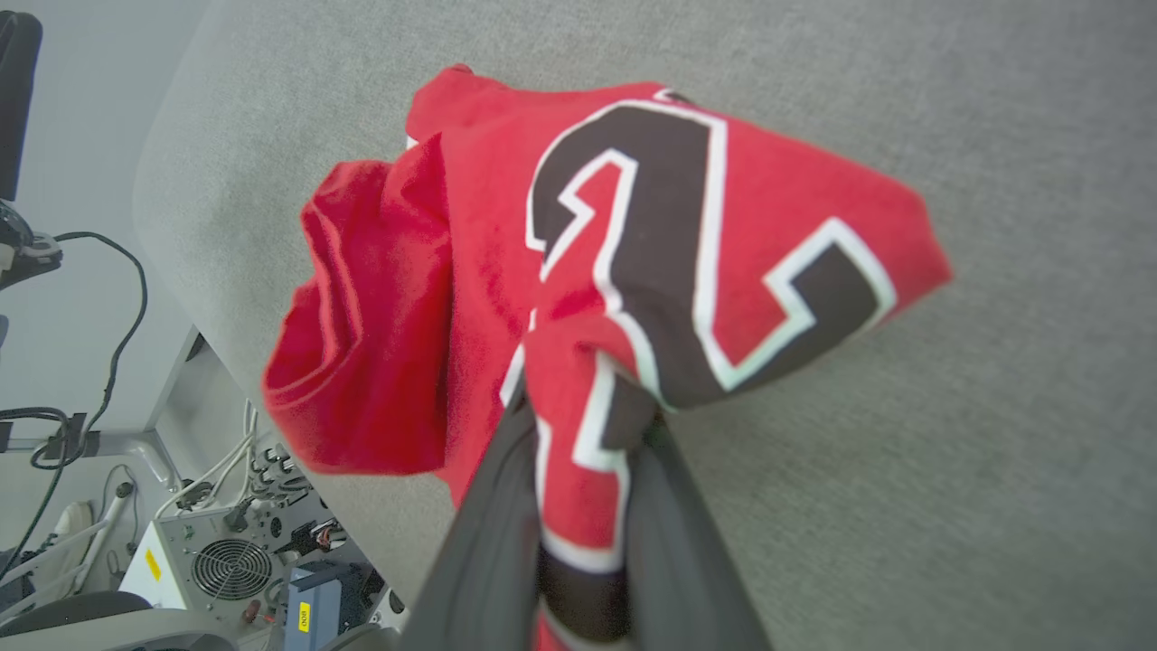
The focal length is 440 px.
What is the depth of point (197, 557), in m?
0.573
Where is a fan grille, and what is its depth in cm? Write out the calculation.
Position in the image: (231, 570)
Edges: (232, 539), (232, 600)
Span in pixels = 600 − 539 = 61 px
Physical span ≈ 8.0 cm
Depth = focal length × physical span / span in pixels = 440 × 8.0 / 61 = 57.7 cm
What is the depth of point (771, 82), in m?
0.155
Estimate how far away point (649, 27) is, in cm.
18.3
